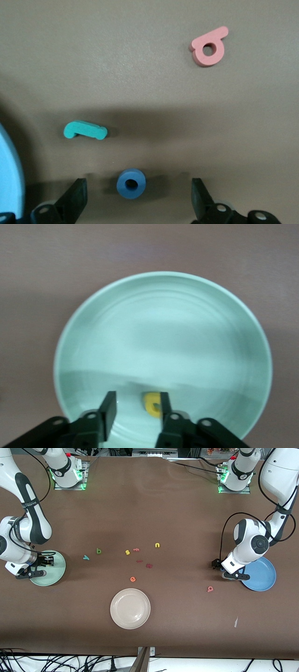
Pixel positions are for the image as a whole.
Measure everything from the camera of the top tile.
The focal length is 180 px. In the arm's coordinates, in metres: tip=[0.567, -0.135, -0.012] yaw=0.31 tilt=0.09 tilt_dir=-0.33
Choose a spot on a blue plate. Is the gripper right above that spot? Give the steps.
Blue plate: pixel (9, 182)
Spot straight below the gripper: (139, 182)
Offset right in the picture ≈ -0.094 m
Offset up in the picture ≈ 0.019 m
Picture right, in the arm's axes = (cos(yaw), sin(yaw)) = (cos(0.31), sin(0.31)) = (0.952, 0.305)
Picture up, in the arm's axes = (-sin(yaw), cos(yaw)) = (-0.305, 0.952)
Move = offset right × picture right + offset up × picture up = -0.094 × (0.952, 0.305) + 0.019 × (-0.305, 0.952) = (-0.095, -0.011) m
Goal = tip + move = (0.567, -0.135) + (-0.095, -0.011) = (0.472, -0.146) m
Distance to move = √((-0.095)² + (-0.011)²) = 0.096 m
Lined up (within 0.02 m)? 0.096 ≥ 0.02, so no
